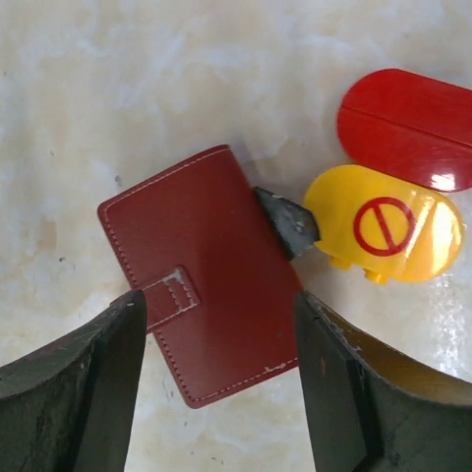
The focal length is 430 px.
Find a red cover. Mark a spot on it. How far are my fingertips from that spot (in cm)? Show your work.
Where the fingertips would meet: at (220, 297), depth ≈ 14.9 cm
Red cover: at (192, 236), depth ≈ 19.2 cm
Ahead = object depth - fingertip depth = 19.2 - 14.9 = 4.3 cm
Right of the fingertips ≈ -1.4 cm
Down from the fingertips ≈ -2.2 cm
Total distance = √(ahead² + right² + down²) = √(4.3² + (-1.4)² + (-2.2)²) = 5.0 cm
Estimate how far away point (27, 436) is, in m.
0.059
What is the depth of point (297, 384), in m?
0.222
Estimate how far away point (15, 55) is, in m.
0.239
